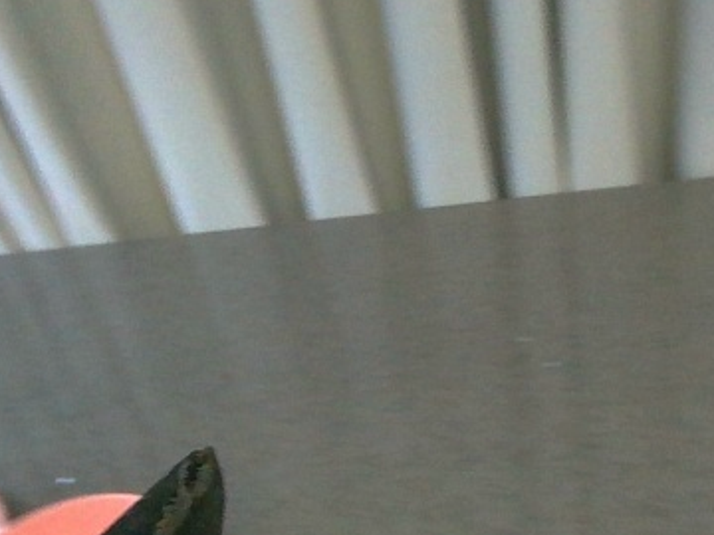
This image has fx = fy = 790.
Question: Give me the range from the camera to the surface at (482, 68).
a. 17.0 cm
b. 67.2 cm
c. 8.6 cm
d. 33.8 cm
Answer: b. 67.2 cm

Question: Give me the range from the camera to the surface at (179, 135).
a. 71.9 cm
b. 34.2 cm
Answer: a. 71.9 cm

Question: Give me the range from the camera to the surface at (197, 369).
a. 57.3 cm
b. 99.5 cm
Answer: a. 57.3 cm

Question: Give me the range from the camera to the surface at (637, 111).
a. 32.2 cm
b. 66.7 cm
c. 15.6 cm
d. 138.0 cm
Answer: b. 66.7 cm

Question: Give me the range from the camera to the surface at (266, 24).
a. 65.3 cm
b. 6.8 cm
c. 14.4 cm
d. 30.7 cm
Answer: a. 65.3 cm

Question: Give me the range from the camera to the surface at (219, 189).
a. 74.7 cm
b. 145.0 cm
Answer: a. 74.7 cm

